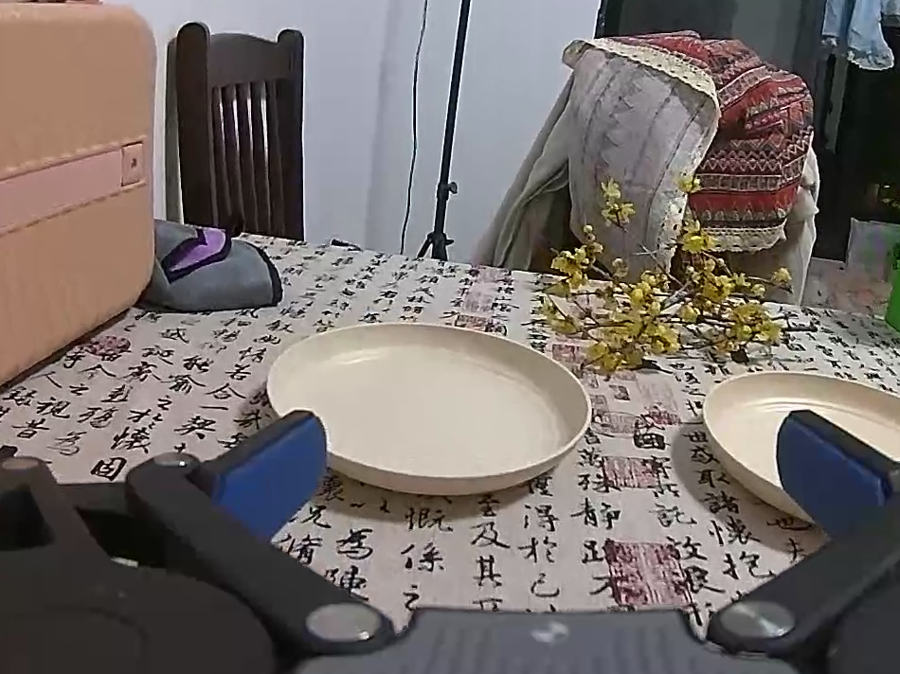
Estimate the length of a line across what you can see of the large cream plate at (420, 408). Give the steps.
Physical span: about 19.7 cm
Edge pixels: (268, 396), (589, 422)
Apparent span = sqrt((589 - 268)^2 + (422 - 396)^2) = 322 px
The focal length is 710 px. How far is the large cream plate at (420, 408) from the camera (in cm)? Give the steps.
Depth = focal length * physical span / apparent span = 710 * 19.7 / 322 = 43.4 cm
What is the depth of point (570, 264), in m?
0.73
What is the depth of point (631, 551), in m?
0.34
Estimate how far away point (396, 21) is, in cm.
185.4
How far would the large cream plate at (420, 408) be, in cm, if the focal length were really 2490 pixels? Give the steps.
Depth = focal length * physical span / apparent span = 2490 * 19.7 / 322 = 152.3 cm
